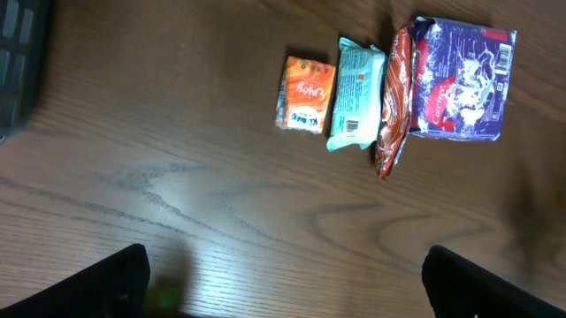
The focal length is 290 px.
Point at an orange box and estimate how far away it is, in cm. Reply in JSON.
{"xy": [307, 80], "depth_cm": 30.0}
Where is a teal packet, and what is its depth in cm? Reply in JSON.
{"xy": [356, 114], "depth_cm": 31.4}
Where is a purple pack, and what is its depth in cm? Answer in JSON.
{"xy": [462, 56], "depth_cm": 30.8}
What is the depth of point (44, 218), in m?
0.296
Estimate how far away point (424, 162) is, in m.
0.386
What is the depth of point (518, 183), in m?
0.429
